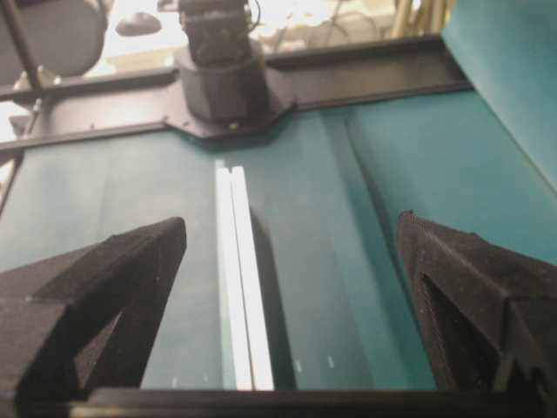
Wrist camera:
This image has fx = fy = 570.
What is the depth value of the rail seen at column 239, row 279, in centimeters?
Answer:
about 56.2 cm
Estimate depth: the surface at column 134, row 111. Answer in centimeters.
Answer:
about 87.4 cm
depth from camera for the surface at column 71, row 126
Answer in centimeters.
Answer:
about 85.1 cm
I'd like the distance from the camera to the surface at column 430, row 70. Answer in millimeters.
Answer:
about 901 mm
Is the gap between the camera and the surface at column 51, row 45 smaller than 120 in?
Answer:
yep
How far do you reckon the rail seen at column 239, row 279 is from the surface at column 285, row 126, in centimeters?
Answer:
about 31.8 cm
